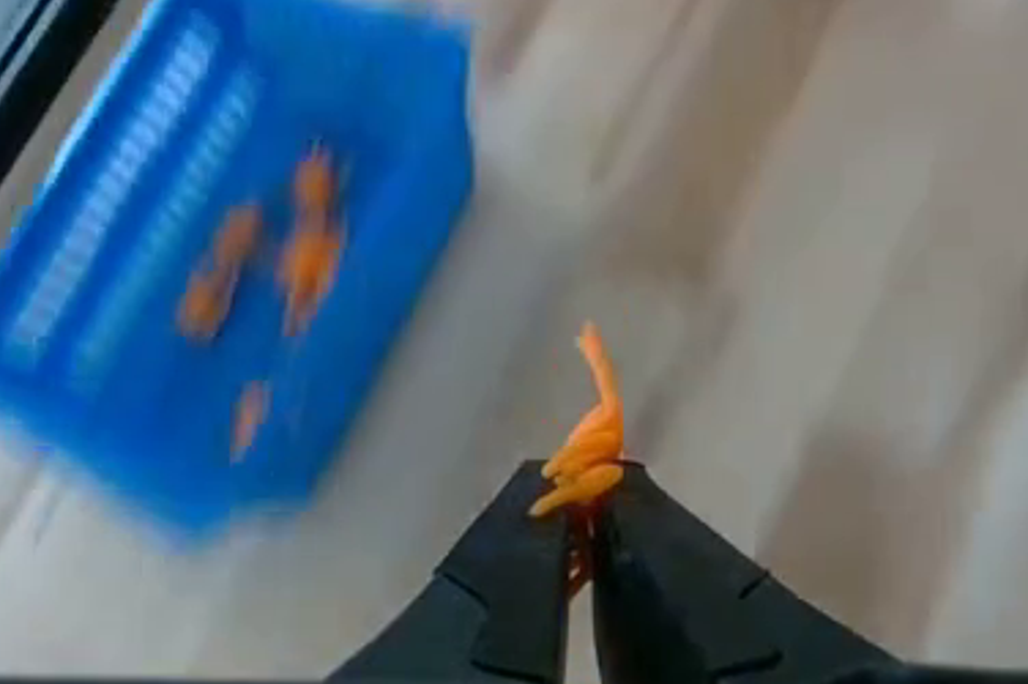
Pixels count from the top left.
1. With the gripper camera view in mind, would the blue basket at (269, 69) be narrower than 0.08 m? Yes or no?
no
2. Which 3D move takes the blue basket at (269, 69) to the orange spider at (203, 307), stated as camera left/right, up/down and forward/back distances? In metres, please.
left by 0.020, then down by 0.084, then back by 0.008
